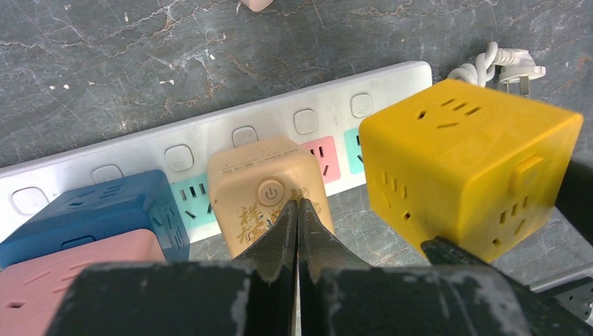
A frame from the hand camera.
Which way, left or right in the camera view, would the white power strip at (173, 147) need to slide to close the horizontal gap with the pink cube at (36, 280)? Left.
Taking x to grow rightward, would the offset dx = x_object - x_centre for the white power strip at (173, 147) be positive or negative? Negative.
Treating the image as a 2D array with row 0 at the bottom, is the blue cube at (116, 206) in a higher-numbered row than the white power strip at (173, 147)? No.
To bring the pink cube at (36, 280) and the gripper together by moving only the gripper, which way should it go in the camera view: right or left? Left.
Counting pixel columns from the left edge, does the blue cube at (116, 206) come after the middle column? No.
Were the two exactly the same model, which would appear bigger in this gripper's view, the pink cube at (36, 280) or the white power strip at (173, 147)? The pink cube.
